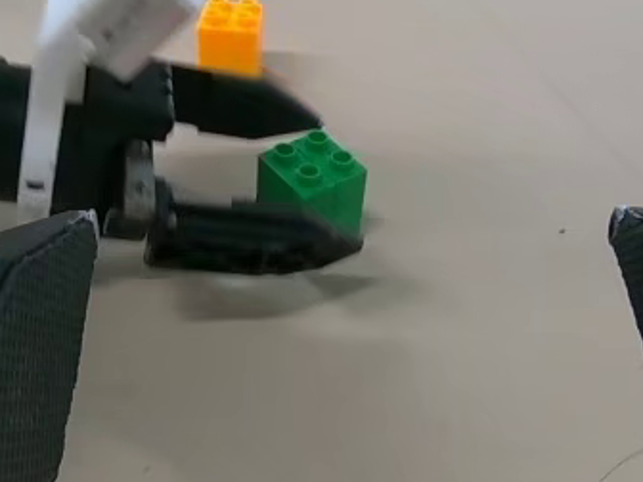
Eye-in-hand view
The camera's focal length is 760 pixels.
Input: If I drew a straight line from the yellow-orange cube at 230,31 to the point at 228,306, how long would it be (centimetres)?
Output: Roughly 14.7 cm.
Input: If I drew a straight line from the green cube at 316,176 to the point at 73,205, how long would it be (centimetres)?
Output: Roughly 8.4 cm.
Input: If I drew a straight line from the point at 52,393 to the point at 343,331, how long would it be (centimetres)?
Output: Roughly 18.9 cm.
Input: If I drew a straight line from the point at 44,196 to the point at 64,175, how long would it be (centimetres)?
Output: Roughly 0.9 cm.
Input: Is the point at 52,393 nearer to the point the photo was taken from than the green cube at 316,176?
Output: Yes.
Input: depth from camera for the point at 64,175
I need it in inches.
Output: Roughly 9.2 in.
